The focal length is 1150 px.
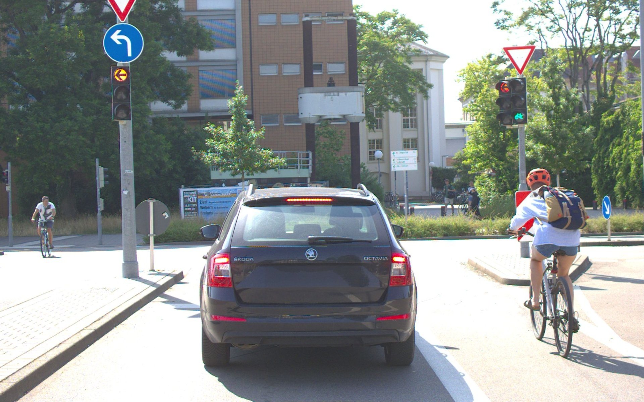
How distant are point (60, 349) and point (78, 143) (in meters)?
45.2

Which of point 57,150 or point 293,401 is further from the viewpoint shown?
point 57,150

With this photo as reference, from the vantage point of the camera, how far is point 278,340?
8357 millimetres

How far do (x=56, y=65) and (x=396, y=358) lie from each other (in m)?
47.4

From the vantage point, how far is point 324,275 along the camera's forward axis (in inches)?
334

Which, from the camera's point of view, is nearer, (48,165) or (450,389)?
(450,389)

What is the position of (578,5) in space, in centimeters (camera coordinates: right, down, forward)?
(1688, -1245, 7502)

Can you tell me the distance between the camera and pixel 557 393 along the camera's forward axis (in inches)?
326

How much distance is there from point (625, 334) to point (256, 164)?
33.9m

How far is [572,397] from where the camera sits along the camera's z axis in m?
8.17

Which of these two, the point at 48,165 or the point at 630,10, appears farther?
the point at 630,10

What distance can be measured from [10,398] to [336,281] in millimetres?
2473

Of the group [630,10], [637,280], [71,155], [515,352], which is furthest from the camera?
[630,10]

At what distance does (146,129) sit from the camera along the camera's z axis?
57.1 m

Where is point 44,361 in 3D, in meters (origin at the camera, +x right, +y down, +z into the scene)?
(-2.16, 1.28, 9.02)

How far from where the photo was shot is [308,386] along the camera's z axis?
863 cm

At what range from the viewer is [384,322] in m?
8.25

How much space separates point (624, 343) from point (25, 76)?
51.5 m

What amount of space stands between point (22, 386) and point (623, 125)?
6020 centimetres

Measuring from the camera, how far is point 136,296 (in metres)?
14.3

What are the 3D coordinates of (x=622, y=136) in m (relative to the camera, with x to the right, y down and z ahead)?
(17.06, -3.38, 64.75)

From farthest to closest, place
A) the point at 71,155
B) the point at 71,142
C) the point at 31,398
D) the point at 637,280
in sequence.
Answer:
1. the point at 71,155
2. the point at 71,142
3. the point at 637,280
4. the point at 31,398

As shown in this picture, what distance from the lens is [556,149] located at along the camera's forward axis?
138 feet
